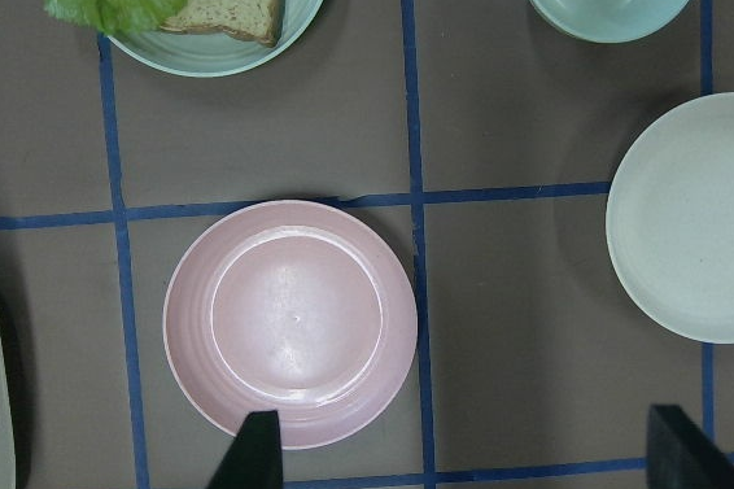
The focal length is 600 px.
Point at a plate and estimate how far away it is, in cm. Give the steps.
Pixel: (716, 206)
Opposite edges: (715, 95), (715, 341)
Apparent size = 341 - 95 = 246 px
Actual size ≈ 19.9 cm
Depth = focal length * actual size / apparent size = 600 * 19.9 / 246 = 48.5 cm
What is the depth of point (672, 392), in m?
0.515
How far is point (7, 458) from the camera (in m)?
0.482
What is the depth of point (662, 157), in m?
0.489
